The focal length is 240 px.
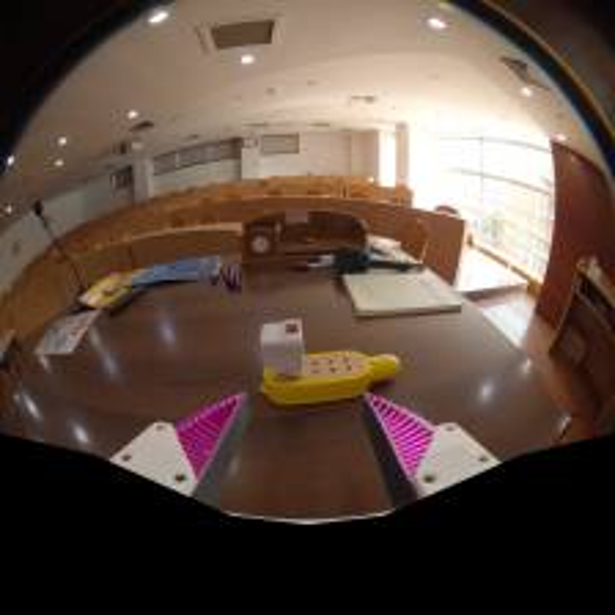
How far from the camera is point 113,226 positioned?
3.623 m

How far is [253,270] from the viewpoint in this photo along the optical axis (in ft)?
2.274

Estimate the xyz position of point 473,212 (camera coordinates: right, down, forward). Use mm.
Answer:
(3468, -1958, 3828)

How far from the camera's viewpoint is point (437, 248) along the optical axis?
2.325 m

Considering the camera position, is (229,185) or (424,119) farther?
(229,185)

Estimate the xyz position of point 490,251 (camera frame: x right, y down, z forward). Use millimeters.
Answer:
(3522, -1066, 3535)

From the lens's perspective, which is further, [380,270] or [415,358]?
[380,270]

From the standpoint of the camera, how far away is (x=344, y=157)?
6393 millimetres

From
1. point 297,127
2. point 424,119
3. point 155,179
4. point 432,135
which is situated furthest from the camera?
point 155,179

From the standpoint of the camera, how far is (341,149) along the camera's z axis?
625.3 centimetres

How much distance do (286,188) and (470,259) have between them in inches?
133.94

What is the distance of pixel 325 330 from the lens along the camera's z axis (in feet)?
1.409

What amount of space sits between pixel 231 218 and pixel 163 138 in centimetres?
310.5

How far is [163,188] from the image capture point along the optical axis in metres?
5.985

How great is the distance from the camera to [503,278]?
2.676m

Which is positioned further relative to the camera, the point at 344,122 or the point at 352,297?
the point at 344,122

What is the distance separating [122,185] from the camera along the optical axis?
5.228 meters

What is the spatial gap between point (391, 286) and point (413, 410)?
1.104ft

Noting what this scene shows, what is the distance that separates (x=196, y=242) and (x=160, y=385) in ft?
7.337

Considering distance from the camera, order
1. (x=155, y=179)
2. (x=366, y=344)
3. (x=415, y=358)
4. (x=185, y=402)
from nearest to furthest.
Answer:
(x=185, y=402), (x=415, y=358), (x=366, y=344), (x=155, y=179)

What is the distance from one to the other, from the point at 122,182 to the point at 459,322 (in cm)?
899.3

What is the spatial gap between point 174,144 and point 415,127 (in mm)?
6081

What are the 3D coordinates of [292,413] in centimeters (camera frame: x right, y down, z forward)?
(-1.9, 13.3, 27.9)
